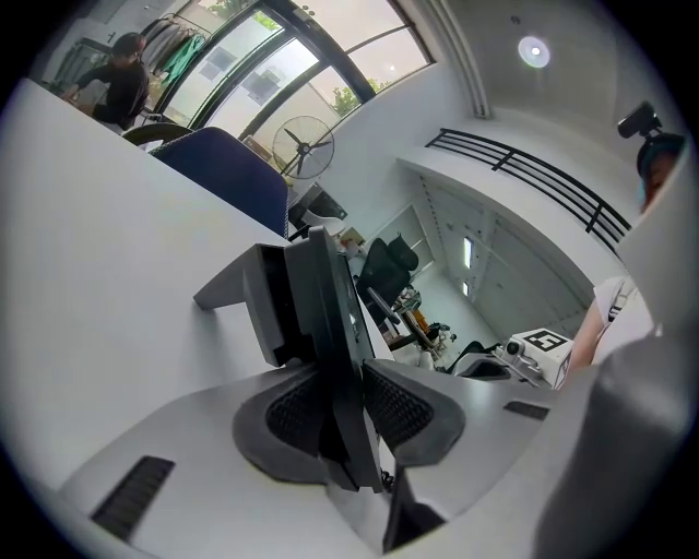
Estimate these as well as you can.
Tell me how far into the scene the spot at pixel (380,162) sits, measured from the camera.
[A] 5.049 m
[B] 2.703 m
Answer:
B
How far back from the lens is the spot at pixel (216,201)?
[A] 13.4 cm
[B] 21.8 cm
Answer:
B
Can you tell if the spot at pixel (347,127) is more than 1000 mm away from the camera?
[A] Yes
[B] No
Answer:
A
